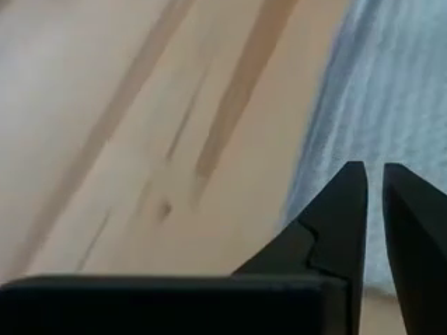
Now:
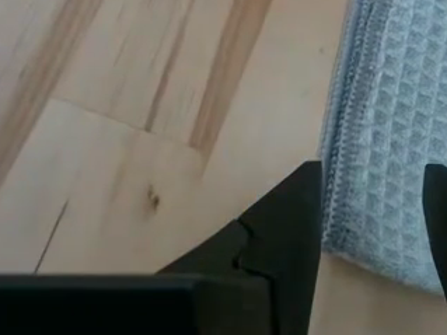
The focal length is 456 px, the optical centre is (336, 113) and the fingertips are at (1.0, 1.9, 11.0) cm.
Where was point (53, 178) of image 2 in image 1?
[102, 194]
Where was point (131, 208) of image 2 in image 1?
[151, 214]
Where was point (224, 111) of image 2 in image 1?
[221, 149]
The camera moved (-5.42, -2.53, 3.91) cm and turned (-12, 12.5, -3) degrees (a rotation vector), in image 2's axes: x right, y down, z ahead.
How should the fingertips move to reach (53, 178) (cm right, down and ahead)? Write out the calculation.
Same point in image 1: (102, 194)
Lens distortion: small
With the camera's turn undone = (102, 194) rotated by (12, -12.5, 3) degrees = (-40, 85)
Shift in x = -40 - 53 = -93 px
Pixels from centre = -40 - 336 = -376 px
Depth = (focal length * move right - pixels from centre * move ahead) / shift = (456 * (-5.42) - (-376) * 3.91) / (-93) = (-2471.52 - (-1470.16)) / (-93) = -1001.36 / (-93) = 10.8 cm
Right of the camera = (x - centre x) * depth / focal length = (53 - 336) * 10.8 / 456 = -6.7 cm
Down from the camera = (y - centre y) * depth / focal length = (178 - 113) * 10.8 / 456 = 1.5 cm
From the fingertips = (right, down, depth) - fingertips = (-6.7, 1.5, 10.8) - (1.0, 1.9, 11.0) = (-7.7, -0.4, -0.2) cm
Would closing now pinch that exact spot? no
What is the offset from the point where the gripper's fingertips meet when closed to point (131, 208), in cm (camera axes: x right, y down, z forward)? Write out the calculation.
Same point in image 1: (151, 214)
Lens distortion: small
With the camera's turn undone = (151, 214) rotated by (12, -12.5, 3) degrees = (25, 109)
Shift in x = 25 - 131 = -106 px
Pixels from centre = 25 - 336 = -311 px
Depth = (focal length * move right - pixels from centre * move ahead) / shift = (456 * (-5.42) - (-311) * 3.91) / (-106) = (-2471.52 - (-1216.01)) / (-106) = -1255.51 / (-106) = 11.8 cm
Right of the camera = (x - centre x) * depth / focal length = (131 - 336) * 11.8 / 456 = -5.3 cm
Down from the camera = (y - centre y) * depth / focal length = (208 - 113) * 11.8 / 456 = 2.5 cm
From the fingertips = (right, down, depth) - fingertips = (-5.3, 2.5, 11.8) - (1.0, 1.9, 11.0) = (-6.3, 0.6, 0.8) cm
Would closing now pinch that exact spot? no
